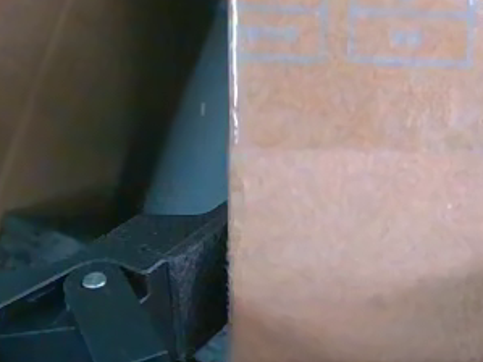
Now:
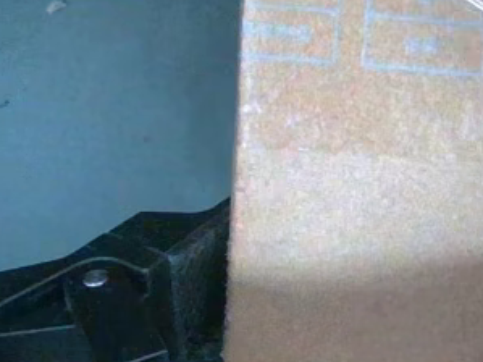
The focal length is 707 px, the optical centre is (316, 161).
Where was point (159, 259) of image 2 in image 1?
on the gripper
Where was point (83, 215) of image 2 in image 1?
hidden
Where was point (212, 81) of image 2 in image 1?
hidden
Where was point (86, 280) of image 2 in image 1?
on the gripper
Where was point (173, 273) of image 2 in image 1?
on the gripper
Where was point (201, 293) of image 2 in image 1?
on the gripper
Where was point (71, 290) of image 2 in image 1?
on the gripper
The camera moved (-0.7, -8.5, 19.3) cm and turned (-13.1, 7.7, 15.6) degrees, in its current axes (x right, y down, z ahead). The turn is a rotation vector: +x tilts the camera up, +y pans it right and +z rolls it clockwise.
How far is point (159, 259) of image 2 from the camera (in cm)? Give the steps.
In image 1: it moves with the camera, so can't triangulate
Estimated depth ≈ 11.7 cm
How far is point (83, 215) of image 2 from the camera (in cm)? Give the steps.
In image 1: hidden, so can't triangulate
Estimated depth ≈ 29.7 cm
